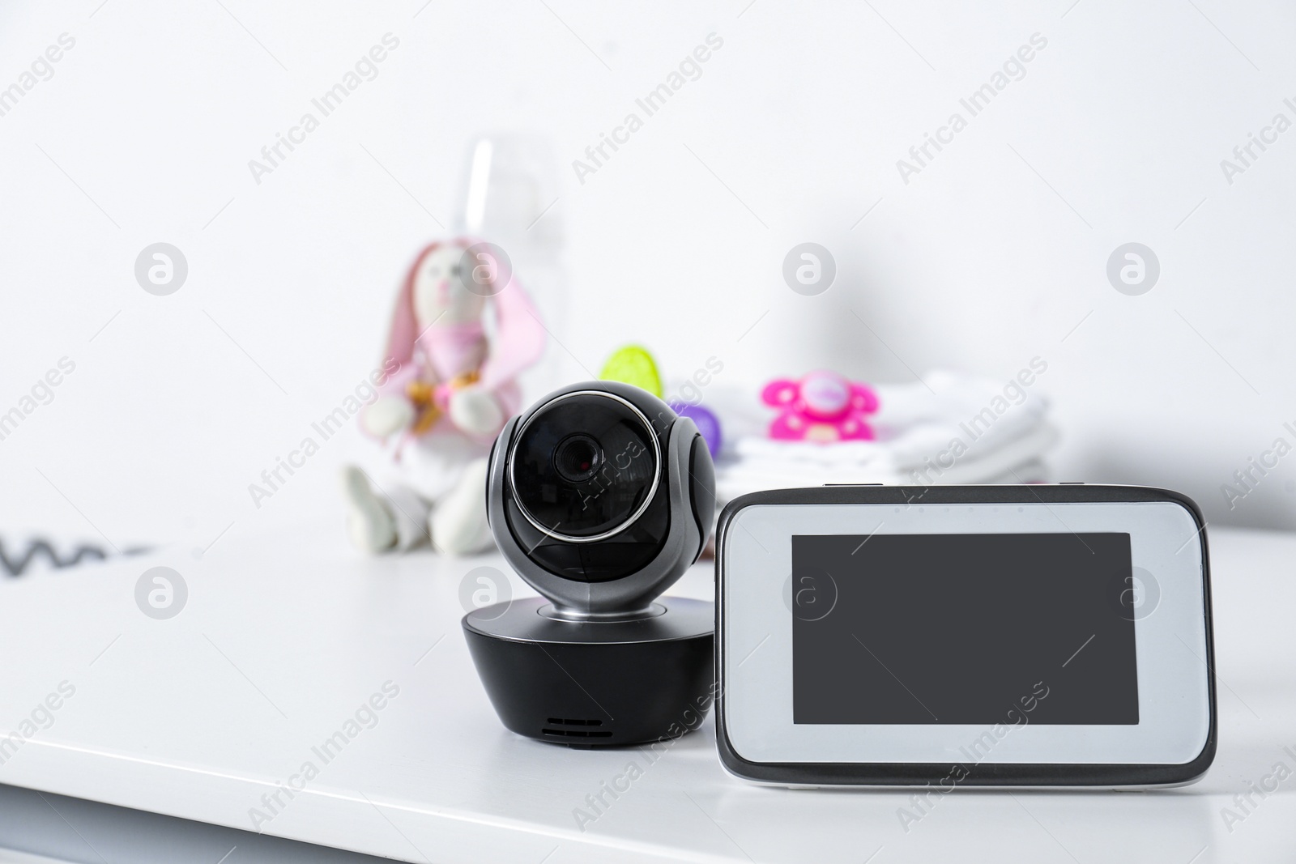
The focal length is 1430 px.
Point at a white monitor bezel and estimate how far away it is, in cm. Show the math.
Location: (948, 745)
Edges: (722, 632), (1208, 640)
Size in pixels = sqrt((1208 - 722)^2 + (640 - 632)^2) = 486 px
Physical size ≈ 13.7 cm
Distance from the camera = focal length * physical size / size in pixels = 1430 * 13.7 / 486 = 40.3 cm
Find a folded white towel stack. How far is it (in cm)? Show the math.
Location: (904, 442)
Edges: (722, 453), (1054, 429)
Size in pixels = sqrt((1054 - 722)^2 + (453 - 429)^2) = 333 px
Physical size ≈ 16.4 cm
Distance from the camera = focal length * physical size / size in pixels = 1430 * 16.4 / 333 = 70.4 cm
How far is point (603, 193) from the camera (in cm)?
90.2
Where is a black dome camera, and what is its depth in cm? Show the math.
Location: (598, 570)
Edges: (595, 744), (603, 381)
Size in pixels = sqrt((603 - 595)^2 + (744 - 381)^2) = 363 px
Physical size ≈ 10.9 cm
Distance from the camera = focal length * physical size / size in pixels = 1430 * 10.9 / 363 = 42.9 cm
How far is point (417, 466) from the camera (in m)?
0.736
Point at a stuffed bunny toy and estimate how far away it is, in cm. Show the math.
Location: (442, 403)
Edges: (406, 548), (481, 245)
Size in pixels = sqrt((481 - 406)^2 + (548 - 245)^2) = 312 px
Physical size ≈ 16.1 cm
Distance from the camera = focal length * physical size / size in pixels = 1430 * 16.1 / 312 = 73.8 cm
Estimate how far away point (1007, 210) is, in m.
0.815
